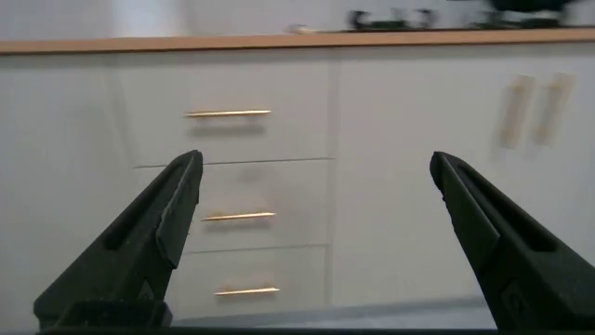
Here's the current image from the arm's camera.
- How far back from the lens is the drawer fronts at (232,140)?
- approximately 62.4 centimetres
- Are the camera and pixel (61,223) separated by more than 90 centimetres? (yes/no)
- no
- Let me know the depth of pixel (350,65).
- approximately 58.8 centimetres
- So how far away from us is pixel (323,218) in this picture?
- approximately 73.5 centimetres
